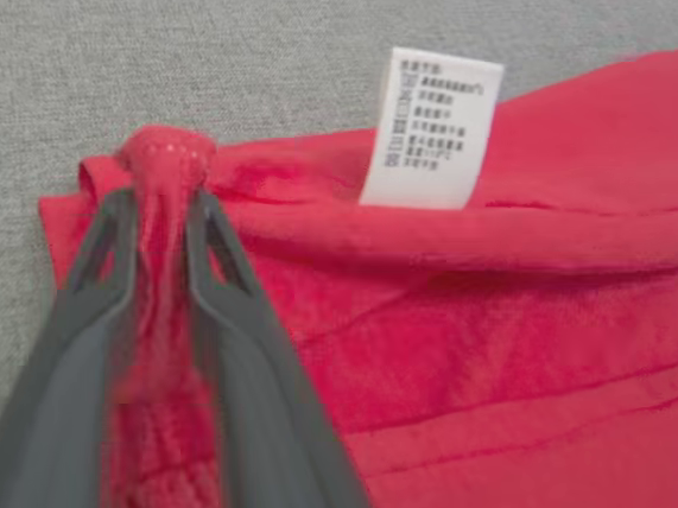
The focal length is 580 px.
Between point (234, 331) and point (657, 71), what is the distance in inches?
8.87

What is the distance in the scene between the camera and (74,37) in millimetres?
158

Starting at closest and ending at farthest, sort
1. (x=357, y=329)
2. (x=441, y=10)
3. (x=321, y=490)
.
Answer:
1. (x=321, y=490)
2. (x=357, y=329)
3. (x=441, y=10)

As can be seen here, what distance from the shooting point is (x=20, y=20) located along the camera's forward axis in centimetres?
15.3

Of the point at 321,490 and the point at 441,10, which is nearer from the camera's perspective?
the point at 321,490

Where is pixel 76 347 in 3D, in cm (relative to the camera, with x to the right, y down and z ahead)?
(-3.1, 1.2, 6.6)

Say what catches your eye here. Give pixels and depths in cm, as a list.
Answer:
- white label (430, 128): 12.7 cm

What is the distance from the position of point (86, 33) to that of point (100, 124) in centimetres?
3.7

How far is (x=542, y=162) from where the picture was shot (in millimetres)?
191

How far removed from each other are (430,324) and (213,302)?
7.7 cm

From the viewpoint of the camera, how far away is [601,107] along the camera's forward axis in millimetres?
217

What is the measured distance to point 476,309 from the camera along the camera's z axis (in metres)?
0.15

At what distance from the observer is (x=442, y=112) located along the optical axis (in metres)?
0.13

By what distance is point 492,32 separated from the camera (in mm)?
238

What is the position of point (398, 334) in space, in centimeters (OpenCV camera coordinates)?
(1.2, 1.7, 14.0)

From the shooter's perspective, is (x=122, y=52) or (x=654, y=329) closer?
(x=122, y=52)

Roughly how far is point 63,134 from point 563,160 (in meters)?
0.15

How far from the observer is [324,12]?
0.21 meters
